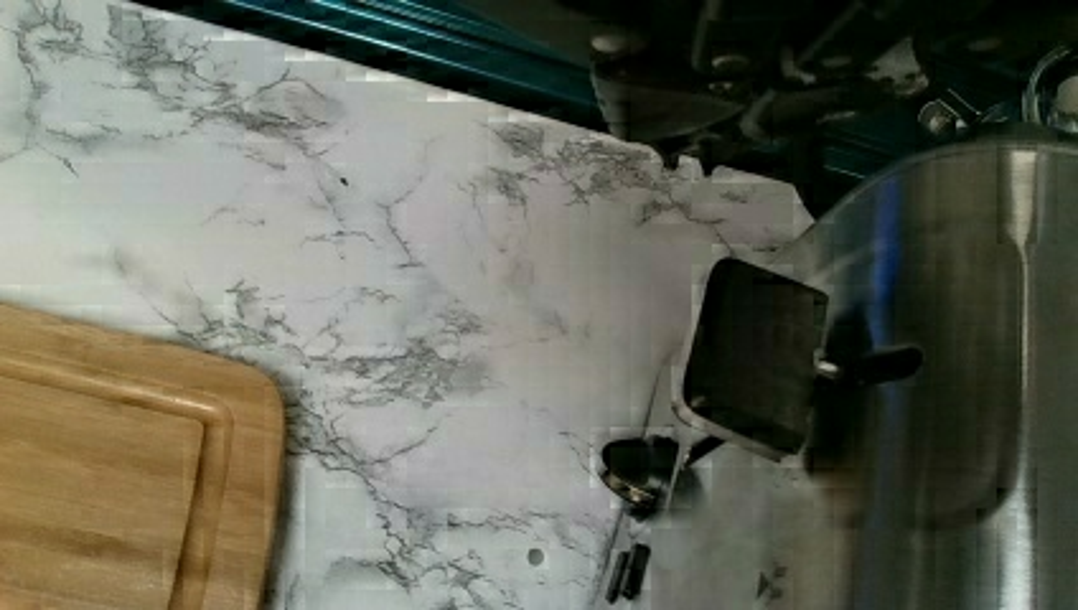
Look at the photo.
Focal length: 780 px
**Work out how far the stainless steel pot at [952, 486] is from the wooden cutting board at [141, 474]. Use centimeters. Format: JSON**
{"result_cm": 23.1}

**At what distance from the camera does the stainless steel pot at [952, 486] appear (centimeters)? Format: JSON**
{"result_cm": 13.7}

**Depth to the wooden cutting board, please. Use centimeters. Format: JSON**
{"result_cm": 25.0}

